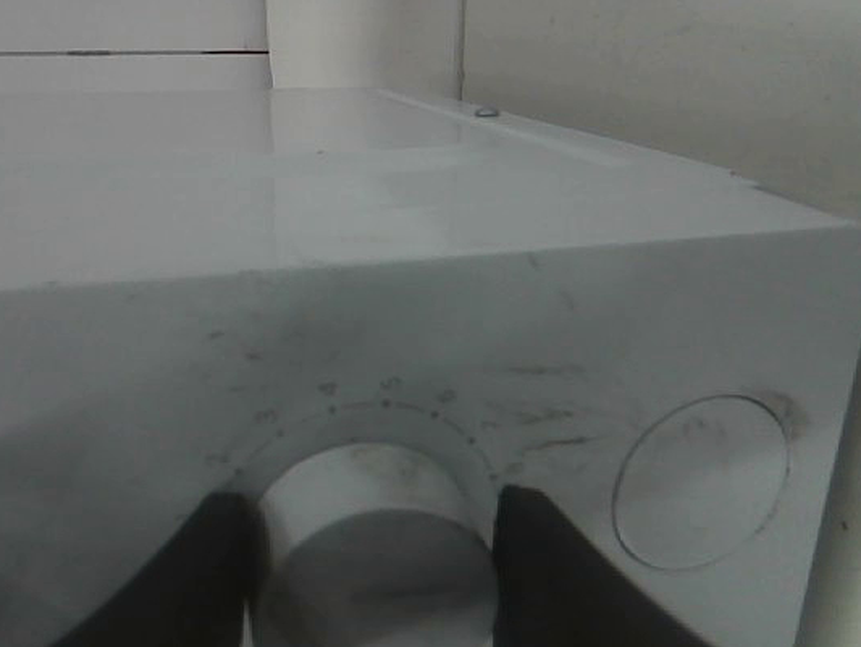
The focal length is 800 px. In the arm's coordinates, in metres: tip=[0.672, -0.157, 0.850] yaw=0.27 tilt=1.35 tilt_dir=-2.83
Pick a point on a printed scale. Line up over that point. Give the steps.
Printed scale: pixel (383, 390)
Going straight down, the gripper lands at: (366, 549)
Error right in the picture ≈ -0.011 m, after correcting for the viewing angle (in raw pixels, the point is right of the landing spot)
Error up in the picture ≈ 0.021 m
Picture right, in the arm's axes = (cos(yaw), sin(yaw)) = (cos(0.27), sin(0.27)) = (0.964, 0.267)
Picture up, in the arm's axes = (-sin(yaw), cos(yaw)) = (-0.267, 0.964)
Move = error right × picture right + error up × picture up = -0.011 × (0.964, 0.267) + 0.021 × (-0.267, 0.964) = (-0.016, 0.017) m
Target = tip + move = (0.672, -0.157) + (-0.016, 0.017) = (0.656, -0.140) m
Distance to move = √((-0.016)² + 0.017²) = 0.023 m
Lined up before the move (within 0.02 m)? 0.023 ≥ 0.02, so no
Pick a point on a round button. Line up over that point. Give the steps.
Round button: pixel (701, 481)
Going straight down, the gripper lands at: (366, 549)
Error right in the picture ≈ -0.010 m, after correcting for the viewing angle (in raw pixels, the point is right of the landing spot)
Error up in the picture ≈ -0.003 m
Picture right, in the arm's axes = (cos(yaw), sin(yaw)) = (cos(0.27), sin(0.27)) = (0.964, 0.267)
Picture up, in the arm's axes = (-sin(yaw), cos(yaw)) = (-0.267, 0.964)
Move = error right × picture right + error up × picture up = -0.010 × (0.964, 0.267) + (-0.003) × (-0.267, 0.964) = (-0.009, -0.006) m
Target = tip + move = (0.672, -0.157) + (-0.009, -0.006) = (0.663, -0.163) m
Distance to move = √((-0.009)² + (-0.006)²) = 0.011 m
Lined up before the move (within 0.02 m)? 0.011 < 0.02, so yes
